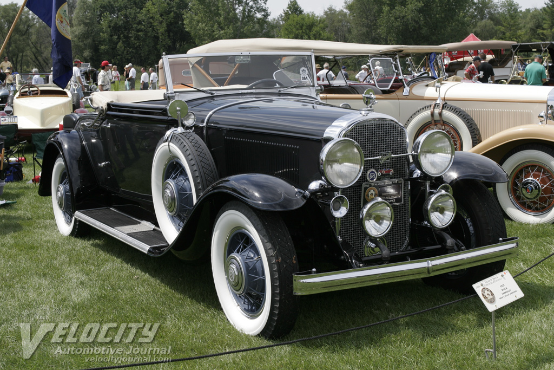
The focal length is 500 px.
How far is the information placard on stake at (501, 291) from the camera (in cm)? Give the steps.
Endpoints: (480, 298), (515, 281)
True size ≈ 20.7 cm
Size in pixels = √((515 − 480)² + (298 − 281)²) = 39 px
Distance from the camera = focal length × true size / size in pixels = 500 × 20.7 / 39 = 265.4 cm
